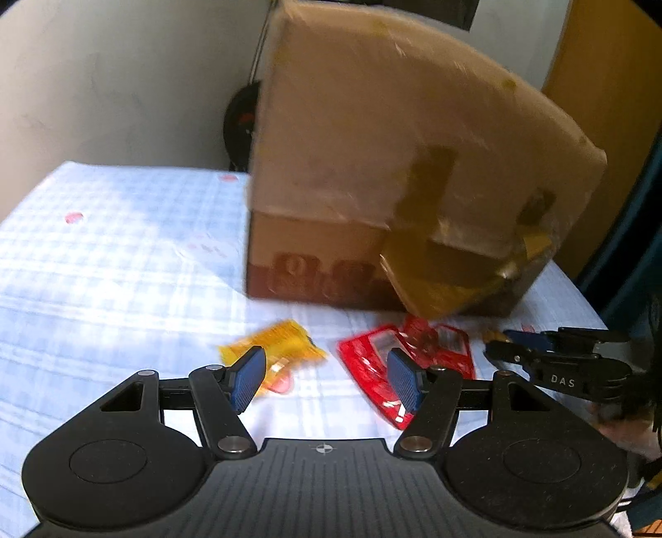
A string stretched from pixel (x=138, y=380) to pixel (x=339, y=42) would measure 175 millimetres.
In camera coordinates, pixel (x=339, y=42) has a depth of 128 millimetres.
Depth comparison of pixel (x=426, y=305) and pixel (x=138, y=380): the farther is pixel (x=426, y=305).
